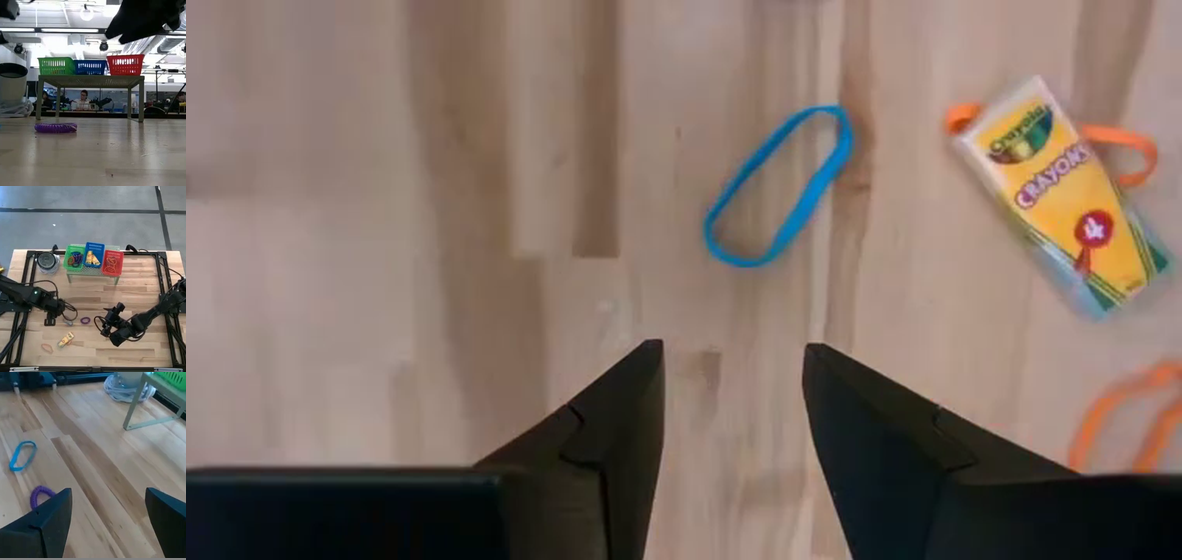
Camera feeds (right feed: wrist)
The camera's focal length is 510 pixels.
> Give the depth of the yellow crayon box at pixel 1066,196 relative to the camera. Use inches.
7.6 inches
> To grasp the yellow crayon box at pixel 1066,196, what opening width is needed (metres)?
0.037 metres
